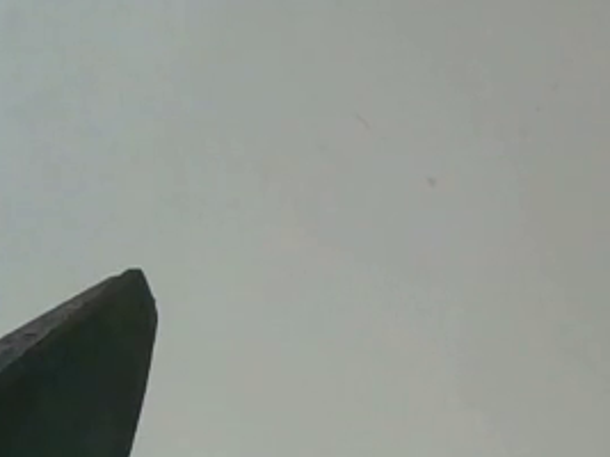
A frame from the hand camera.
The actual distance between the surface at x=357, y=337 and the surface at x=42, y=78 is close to 29.9 cm.
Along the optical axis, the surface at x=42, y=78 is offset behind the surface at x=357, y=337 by 14.4 cm.
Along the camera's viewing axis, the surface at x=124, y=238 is 63.0 cm out.
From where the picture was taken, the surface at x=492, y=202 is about 53.3 cm away.
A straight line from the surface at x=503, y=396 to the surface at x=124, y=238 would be 26.0 cm long.
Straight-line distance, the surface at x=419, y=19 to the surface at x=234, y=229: 16.7 cm.
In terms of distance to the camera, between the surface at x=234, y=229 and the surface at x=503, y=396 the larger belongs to the surface at x=234, y=229.
